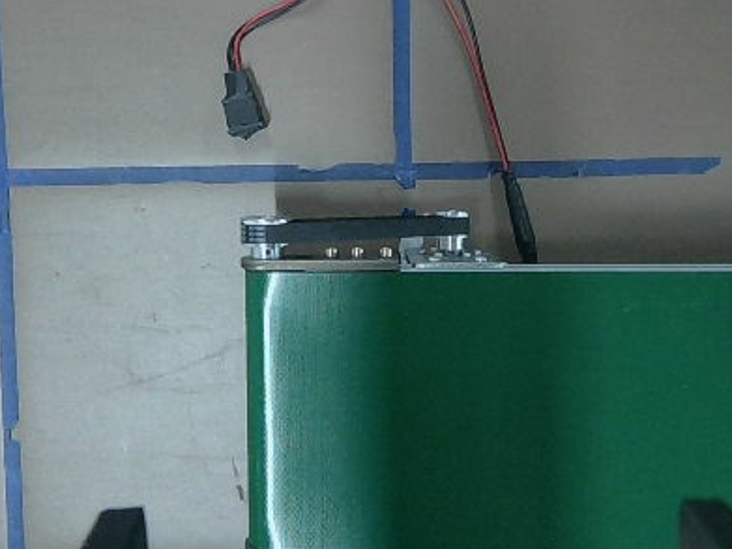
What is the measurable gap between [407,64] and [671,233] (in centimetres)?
18.5

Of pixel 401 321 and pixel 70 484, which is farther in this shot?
pixel 70 484

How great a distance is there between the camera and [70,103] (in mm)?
499

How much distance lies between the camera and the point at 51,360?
0.52 metres

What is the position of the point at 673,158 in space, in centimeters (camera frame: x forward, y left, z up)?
(51.3, -18.0, 6.8)

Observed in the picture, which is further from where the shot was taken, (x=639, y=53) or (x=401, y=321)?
(x=639, y=53)

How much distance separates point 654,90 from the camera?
0.51 metres

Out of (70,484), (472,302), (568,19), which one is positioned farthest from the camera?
(70,484)

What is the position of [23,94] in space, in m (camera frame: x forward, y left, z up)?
(0.497, 0.201, 0.105)

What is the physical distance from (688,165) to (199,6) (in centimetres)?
30.1

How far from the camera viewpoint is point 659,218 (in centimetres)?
51.8

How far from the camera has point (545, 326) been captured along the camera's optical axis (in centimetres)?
44.9

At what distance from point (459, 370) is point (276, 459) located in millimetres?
105

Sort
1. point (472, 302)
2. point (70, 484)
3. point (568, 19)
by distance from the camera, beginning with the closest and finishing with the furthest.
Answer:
point (472, 302), point (568, 19), point (70, 484)

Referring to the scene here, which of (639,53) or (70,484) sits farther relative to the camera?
(70,484)

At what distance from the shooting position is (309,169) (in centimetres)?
50.9

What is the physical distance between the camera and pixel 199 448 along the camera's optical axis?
0.53 meters

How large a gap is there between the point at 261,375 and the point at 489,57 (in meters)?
0.22

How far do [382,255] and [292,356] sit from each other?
0.07 metres

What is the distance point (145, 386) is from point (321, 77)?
214mm

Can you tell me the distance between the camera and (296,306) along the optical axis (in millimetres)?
444

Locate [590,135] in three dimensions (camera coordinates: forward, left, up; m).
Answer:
(0.510, -0.132, 0.081)

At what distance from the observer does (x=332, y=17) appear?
495mm
